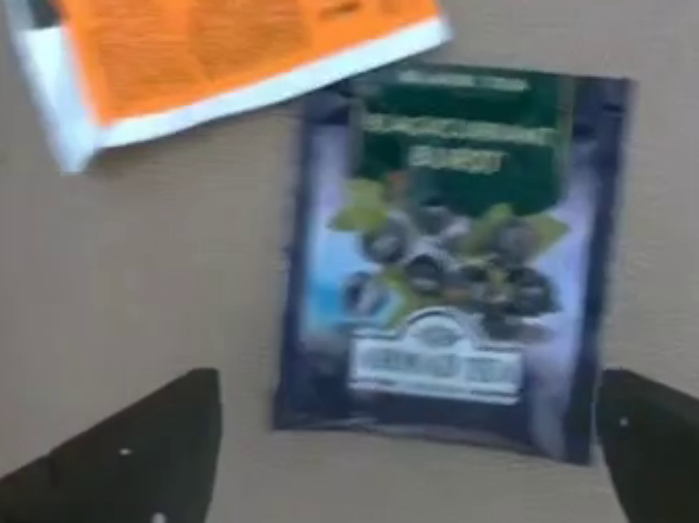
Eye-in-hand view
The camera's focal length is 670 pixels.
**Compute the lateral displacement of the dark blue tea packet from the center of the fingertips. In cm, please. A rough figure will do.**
Right: 1 centimetre

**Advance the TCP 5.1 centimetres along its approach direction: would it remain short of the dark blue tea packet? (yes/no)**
No

